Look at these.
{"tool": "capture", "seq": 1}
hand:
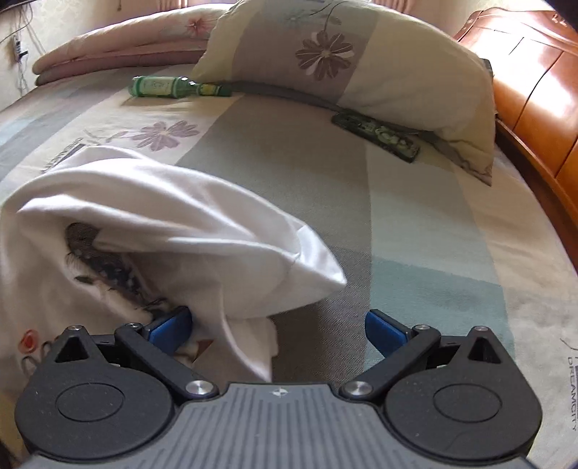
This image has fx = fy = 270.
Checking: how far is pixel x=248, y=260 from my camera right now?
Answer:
Around 4.7 inches.
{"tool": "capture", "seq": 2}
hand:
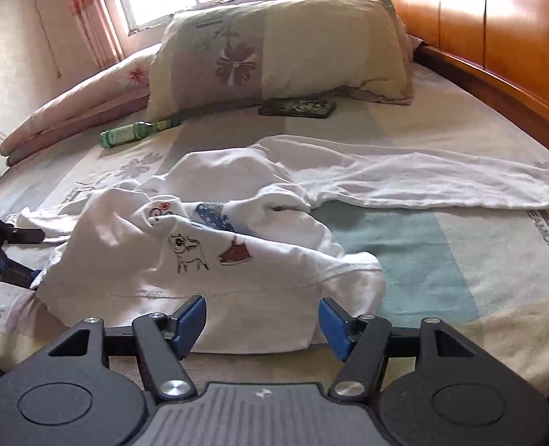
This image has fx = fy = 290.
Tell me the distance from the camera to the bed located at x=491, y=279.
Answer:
Around 8.2 inches.
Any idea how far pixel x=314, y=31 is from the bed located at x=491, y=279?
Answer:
Around 23.4 inches.
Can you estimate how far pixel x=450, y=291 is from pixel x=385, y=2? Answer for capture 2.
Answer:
Around 33.3 inches.
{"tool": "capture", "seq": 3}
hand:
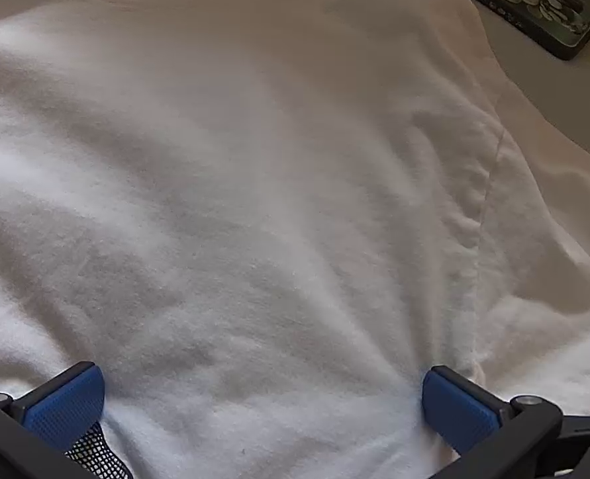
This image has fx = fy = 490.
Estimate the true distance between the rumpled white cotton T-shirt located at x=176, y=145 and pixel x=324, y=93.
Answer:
Around 2.6 inches.
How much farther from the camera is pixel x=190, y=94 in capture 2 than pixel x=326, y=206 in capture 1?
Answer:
14.8 inches.
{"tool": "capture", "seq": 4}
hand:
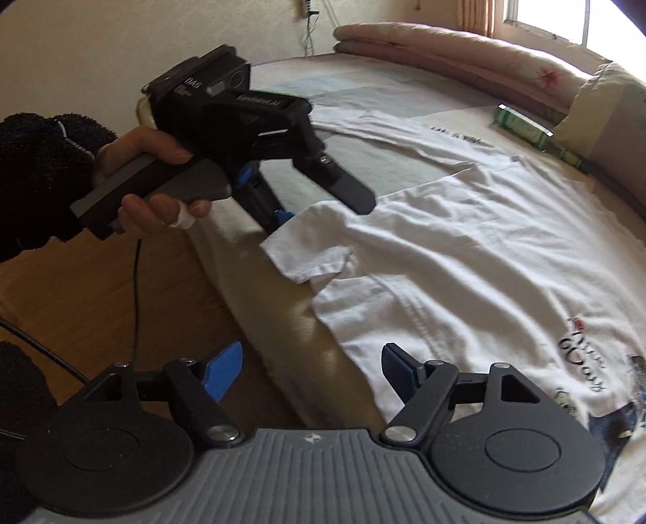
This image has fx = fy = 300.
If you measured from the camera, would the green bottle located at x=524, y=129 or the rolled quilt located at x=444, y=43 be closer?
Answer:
The green bottle.
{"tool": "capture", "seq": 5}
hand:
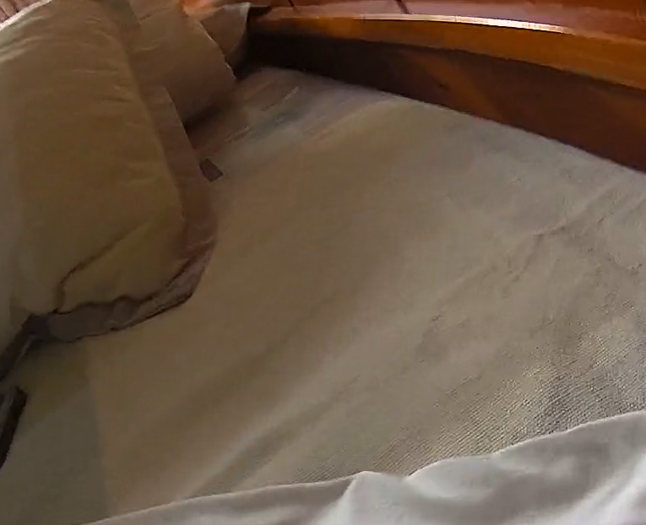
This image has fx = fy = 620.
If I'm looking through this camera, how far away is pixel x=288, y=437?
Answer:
Around 9.9 inches.
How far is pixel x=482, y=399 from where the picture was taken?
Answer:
Around 8.6 inches.
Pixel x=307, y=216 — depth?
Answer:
Around 15.9 inches.
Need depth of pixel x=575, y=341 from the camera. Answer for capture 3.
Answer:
Around 6.0 inches.
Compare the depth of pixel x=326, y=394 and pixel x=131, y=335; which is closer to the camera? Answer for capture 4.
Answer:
Pixel x=326, y=394.
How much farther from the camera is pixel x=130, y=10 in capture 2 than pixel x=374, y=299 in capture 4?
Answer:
68.5 inches.
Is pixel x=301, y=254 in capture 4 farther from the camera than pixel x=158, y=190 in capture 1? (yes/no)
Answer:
Yes.
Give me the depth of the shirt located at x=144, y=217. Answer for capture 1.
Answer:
Around 4.3 inches.
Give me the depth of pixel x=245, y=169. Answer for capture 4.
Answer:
Around 8.2 inches.
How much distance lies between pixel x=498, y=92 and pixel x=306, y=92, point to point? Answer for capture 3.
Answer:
Around 3.6 inches.
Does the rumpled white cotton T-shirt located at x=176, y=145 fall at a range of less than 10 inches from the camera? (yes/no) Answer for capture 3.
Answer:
Yes.
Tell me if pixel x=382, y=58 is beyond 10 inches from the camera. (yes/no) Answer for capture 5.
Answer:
Yes.
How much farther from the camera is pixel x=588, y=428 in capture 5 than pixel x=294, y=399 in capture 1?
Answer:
5.2 inches.
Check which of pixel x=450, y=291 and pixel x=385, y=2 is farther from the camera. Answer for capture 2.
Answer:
Pixel x=385, y=2.
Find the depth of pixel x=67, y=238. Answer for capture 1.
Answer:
Around 3.9 inches.
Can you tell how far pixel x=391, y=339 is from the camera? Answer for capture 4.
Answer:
Around 8.0 inches.
